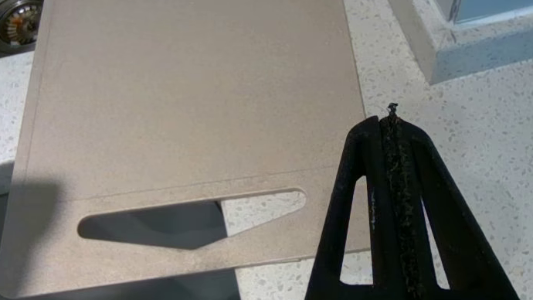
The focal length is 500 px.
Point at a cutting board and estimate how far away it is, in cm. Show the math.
Location: (195, 100)
Edges: (26, 102), (355, 68)
Span in pixels = √((355 − 26)² + (102 − 68)²) = 331 px
Actual span ≈ 25.5 cm
Depth = focal length × actual span ÷ span in pixels = 500 × 25.5 ÷ 331 = 38.5 cm
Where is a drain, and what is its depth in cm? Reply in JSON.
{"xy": [13, 17], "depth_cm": 73.0}
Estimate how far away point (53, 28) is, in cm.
41.3
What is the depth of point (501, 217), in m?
0.338
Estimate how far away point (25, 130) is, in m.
0.369
